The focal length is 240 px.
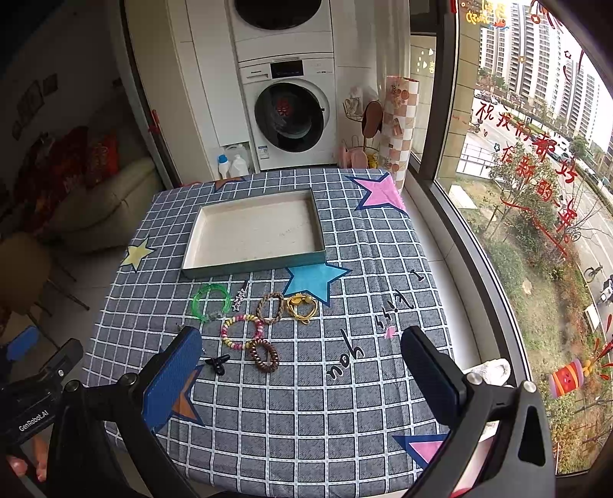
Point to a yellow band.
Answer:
(302,306)

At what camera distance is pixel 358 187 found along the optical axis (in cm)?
60.0

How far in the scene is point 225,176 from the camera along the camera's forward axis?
5.018 feet

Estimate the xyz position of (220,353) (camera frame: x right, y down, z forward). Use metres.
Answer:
(-0.133, 0.153, 0.359)

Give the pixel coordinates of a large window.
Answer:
(536, 191)

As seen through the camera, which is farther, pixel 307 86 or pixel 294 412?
pixel 307 86

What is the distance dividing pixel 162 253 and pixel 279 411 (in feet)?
1.490

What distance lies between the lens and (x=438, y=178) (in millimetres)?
1185

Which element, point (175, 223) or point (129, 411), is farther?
point (175, 223)

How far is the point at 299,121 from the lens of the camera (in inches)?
50.10

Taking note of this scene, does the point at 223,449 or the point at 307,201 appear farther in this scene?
the point at 307,201

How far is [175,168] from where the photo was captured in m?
1.237

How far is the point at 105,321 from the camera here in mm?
405

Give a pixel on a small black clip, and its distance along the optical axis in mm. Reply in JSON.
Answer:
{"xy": [217, 363], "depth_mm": 333}

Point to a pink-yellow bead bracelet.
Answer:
(242, 331)

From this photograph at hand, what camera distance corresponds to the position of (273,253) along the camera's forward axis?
0.479 m

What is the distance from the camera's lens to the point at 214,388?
0.320m

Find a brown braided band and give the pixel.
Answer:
[271,307]

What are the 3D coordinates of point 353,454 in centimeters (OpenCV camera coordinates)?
(7.6, 27.4, 24.5)

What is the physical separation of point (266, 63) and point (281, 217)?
4.000ft

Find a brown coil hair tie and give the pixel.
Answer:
[264, 355]

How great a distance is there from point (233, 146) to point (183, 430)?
1731 mm

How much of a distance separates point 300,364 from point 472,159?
1.205 meters
